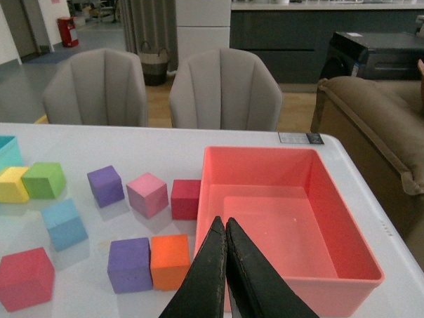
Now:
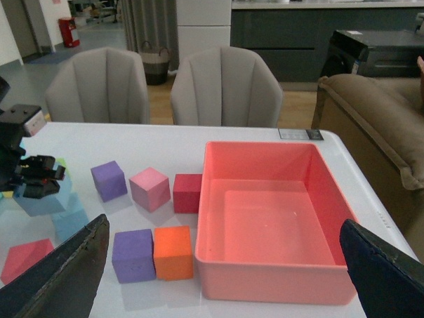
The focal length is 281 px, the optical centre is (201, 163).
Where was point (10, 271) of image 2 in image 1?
[2, 282]
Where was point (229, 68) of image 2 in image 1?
[228, 70]
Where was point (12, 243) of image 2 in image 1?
[5, 251]
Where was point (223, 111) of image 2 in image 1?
[222, 113]
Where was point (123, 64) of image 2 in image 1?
[122, 66]
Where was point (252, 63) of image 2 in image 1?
[251, 65]
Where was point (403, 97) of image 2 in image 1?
[404, 100]
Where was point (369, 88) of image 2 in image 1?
[369, 91]
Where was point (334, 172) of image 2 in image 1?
[335, 177]
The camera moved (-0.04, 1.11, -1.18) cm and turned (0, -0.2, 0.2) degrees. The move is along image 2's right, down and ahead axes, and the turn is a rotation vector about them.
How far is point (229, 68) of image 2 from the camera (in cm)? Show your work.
Match in image 1: (228, 70)
Lens distortion: small
Without the rotation = (228, 70) rotated by (0, 0.2, -0.2) degrees = (229, 70)
Shift in y = 70 − 68 = 2 px, too small to triangulate
Depth ≈ 119.4 cm
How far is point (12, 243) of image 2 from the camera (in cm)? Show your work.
Match in image 1: (5, 251)
Lens distortion: small
Without the rotation = (5, 251) rotated by (0, 0.2, -0.2) degrees = (7, 251)
Shift in y = 251 − 243 = 8 px, too small to triangulate
Depth ≈ 51.7 cm
